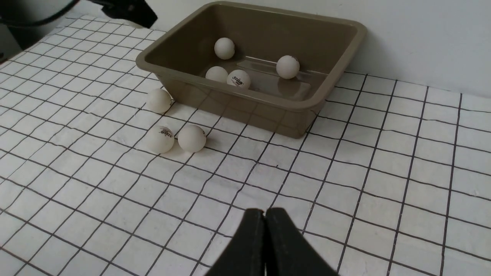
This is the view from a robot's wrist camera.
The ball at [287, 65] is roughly 4.0 cm across.
